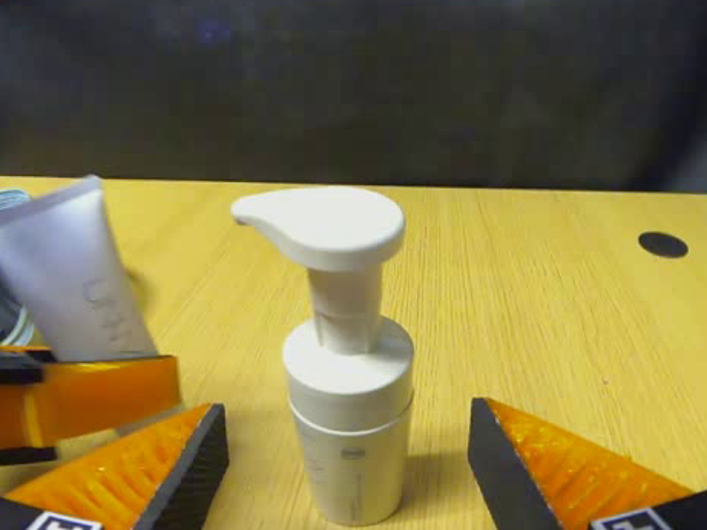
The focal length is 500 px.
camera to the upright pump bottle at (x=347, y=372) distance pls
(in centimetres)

15.0 cm

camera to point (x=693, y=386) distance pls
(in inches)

10.7 in

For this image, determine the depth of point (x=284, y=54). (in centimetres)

50.0 cm

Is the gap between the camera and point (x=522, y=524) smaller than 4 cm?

no

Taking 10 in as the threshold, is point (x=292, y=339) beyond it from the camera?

no

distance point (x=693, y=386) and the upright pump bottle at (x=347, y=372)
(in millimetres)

272 mm

